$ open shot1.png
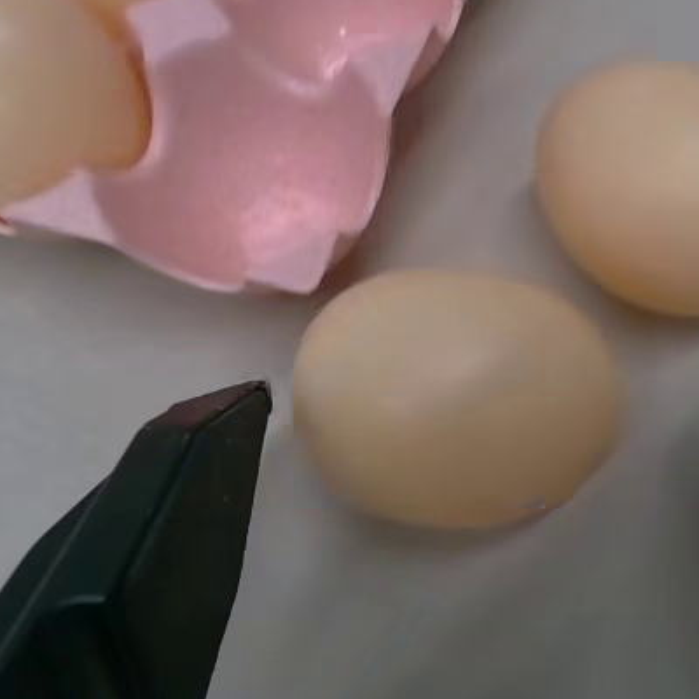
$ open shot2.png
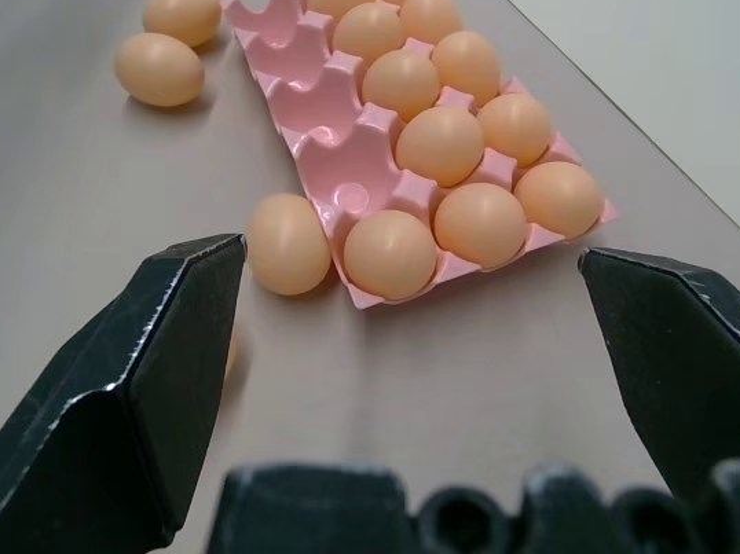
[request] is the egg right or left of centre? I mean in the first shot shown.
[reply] Right.
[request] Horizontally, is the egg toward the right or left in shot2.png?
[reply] Left.
